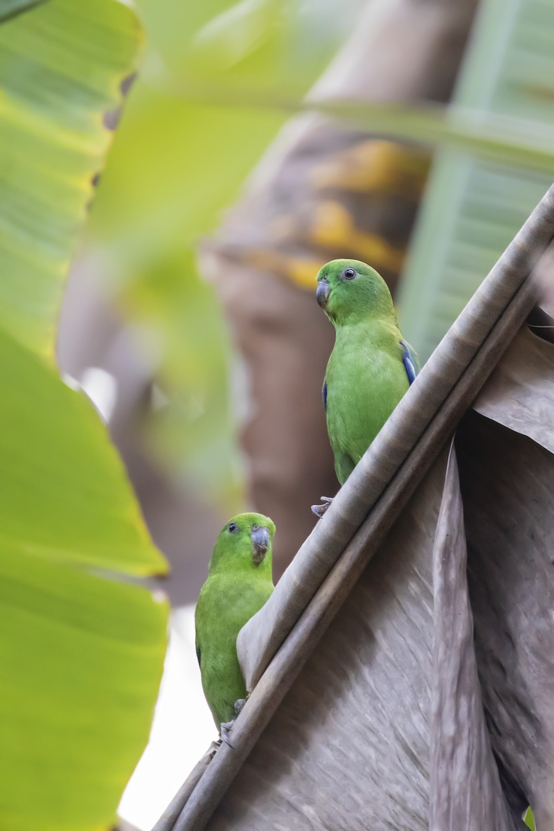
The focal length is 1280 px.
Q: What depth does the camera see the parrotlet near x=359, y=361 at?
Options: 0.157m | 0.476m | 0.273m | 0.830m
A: 0.476m
